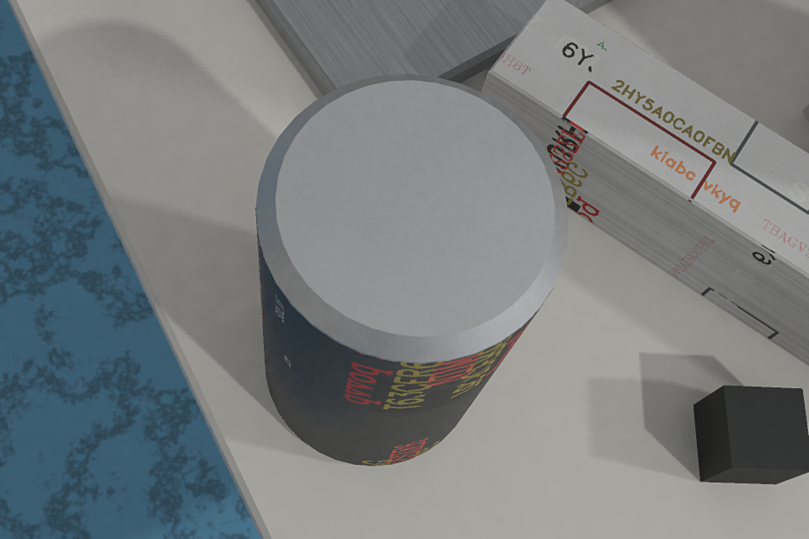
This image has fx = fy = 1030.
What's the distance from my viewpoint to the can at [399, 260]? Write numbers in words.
Twenty-one centimetres.
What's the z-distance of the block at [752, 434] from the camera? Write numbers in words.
Thirty centimetres.
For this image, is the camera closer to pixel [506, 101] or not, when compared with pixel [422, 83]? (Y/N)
N.
